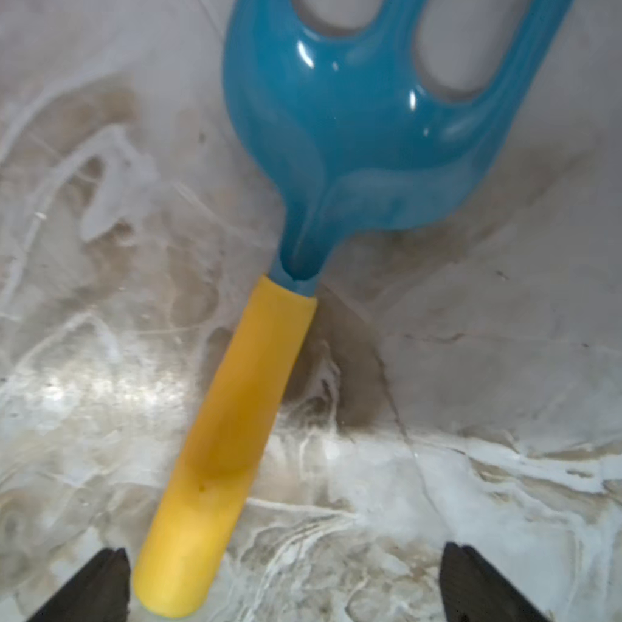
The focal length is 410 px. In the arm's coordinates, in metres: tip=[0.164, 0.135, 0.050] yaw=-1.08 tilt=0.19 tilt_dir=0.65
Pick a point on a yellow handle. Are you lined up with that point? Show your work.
Yellow handle: at (225, 454)
Where the gripper would land: (294, 462)
Error right in the image ~ -0.018 m
Error up in the image ~ 0.017 m
Image right, in the arm's axes = (cos(yaw), sin(yaw)) = (cos(-1.08), sin(-1.08)) = (0.471, -0.882)
Image up, in the arm's axes = (-sin(yaw), cos(yaw)) = (0.882, 0.471)
Move = error right * image right + error up * image up = -0.018 * (0.471, -0.882) + 0.017 * (0.882, 0.471) = (0.007, 0.024) m
Target = tip + move = (0.164, 0.135) + (0.007, 0.024) = (0.171, 0.159) m
Distance to move = sqrt(0.007**2 + 0.024**2) = 0.025 m
Lined up (within 0.02 m)? 0.025 >= 0.02, so no
